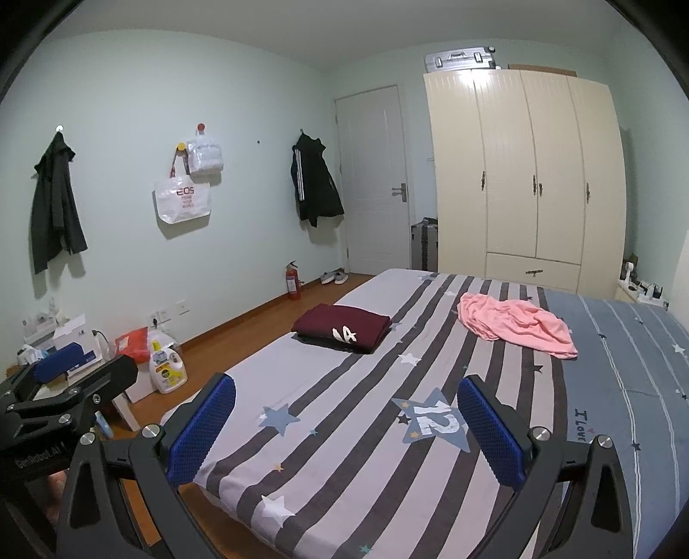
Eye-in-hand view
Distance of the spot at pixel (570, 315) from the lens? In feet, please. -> 2.7 feet
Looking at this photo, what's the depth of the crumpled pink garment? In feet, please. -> 2.6 feet
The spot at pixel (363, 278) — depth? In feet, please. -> 9.9 feet
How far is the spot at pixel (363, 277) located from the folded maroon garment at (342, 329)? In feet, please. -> 7.4 feet
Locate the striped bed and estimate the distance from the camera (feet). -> (345, 452), 1.5 feet
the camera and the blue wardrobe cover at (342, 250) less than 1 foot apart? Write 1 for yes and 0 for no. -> no blue wardrobe cover in view
